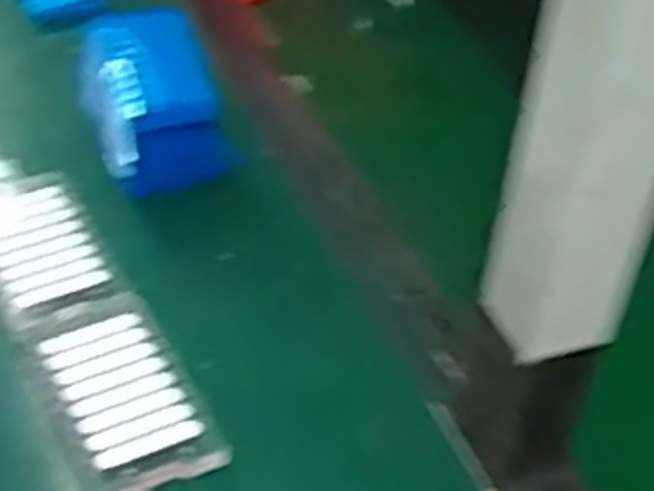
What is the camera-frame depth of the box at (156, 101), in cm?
72.3
